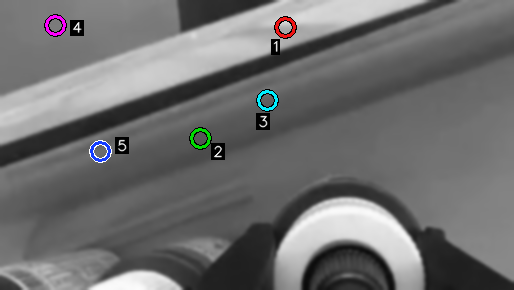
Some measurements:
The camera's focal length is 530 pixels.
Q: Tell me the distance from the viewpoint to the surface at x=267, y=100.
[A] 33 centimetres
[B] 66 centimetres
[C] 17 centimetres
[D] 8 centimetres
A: C
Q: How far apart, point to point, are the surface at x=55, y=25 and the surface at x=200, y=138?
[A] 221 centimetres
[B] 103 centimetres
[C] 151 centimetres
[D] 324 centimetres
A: B
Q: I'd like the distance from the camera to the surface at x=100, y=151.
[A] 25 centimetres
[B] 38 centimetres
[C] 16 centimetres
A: C
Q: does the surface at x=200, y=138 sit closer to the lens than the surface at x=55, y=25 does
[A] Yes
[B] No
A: A
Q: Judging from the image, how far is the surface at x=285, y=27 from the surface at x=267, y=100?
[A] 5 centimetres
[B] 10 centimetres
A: A
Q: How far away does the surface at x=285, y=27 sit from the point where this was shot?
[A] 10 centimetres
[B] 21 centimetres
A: B
